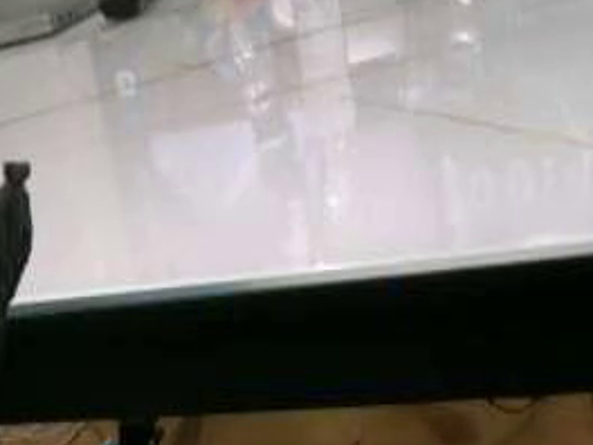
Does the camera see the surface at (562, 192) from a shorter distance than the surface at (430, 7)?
Yep.
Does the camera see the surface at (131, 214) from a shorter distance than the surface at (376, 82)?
Yep.
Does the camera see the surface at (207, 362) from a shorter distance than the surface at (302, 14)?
Yep.
